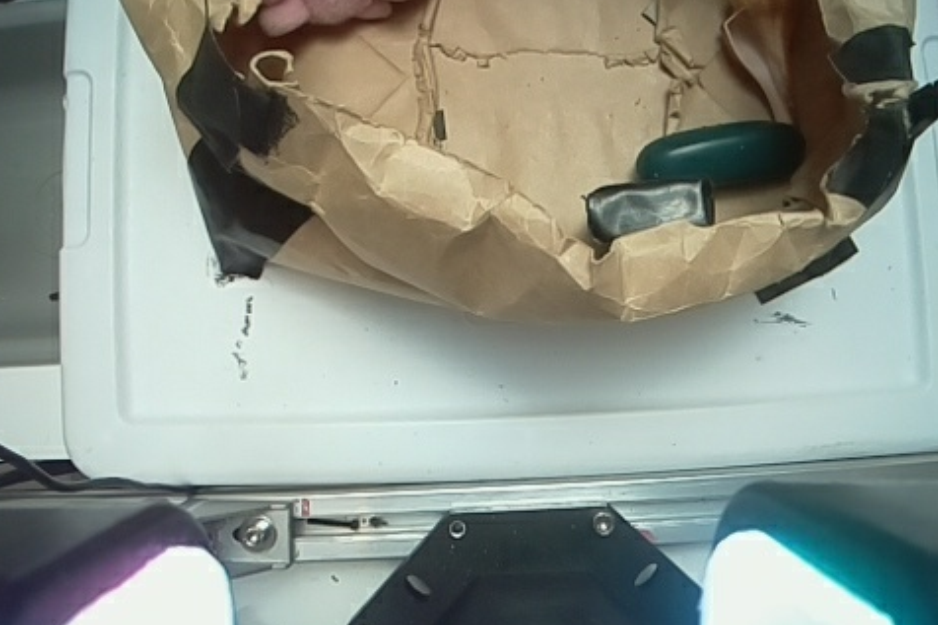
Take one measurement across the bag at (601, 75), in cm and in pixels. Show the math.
True size ≈ 22.1 cm
Edges: (162, 75), (911, 75)
Size in the image = 911 − 162 = 749 px
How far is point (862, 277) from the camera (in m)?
0.28
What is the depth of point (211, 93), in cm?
18.1
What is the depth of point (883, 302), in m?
0.28
